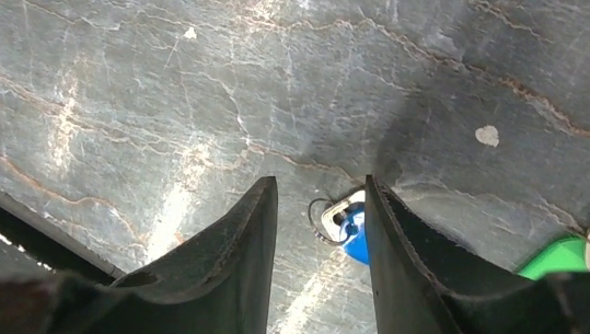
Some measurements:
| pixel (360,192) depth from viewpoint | 0.158 metres. |
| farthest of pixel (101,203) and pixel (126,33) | Pixel (101,203). |
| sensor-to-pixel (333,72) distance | 0.141 metres. |
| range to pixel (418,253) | 0.086 metres. |
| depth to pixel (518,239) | 0.146 metres. |
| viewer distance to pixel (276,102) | 0.153 metres. |
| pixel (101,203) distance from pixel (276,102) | 0.100 metres. |
